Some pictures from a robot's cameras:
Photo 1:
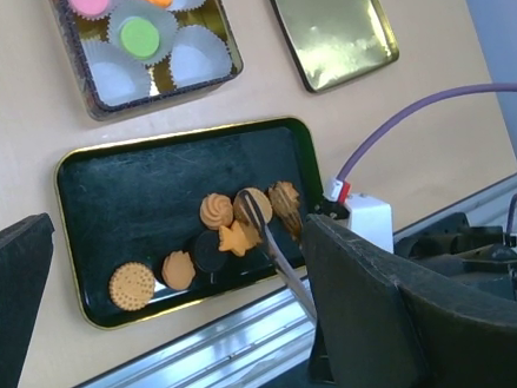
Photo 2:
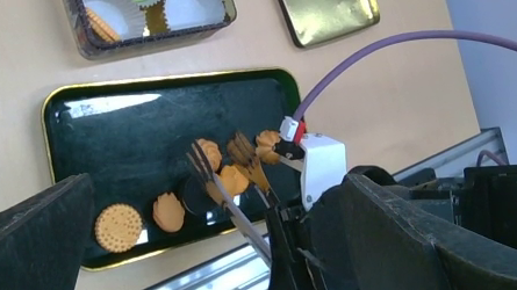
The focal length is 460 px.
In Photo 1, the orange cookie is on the left.
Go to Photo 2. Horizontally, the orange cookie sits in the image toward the left.
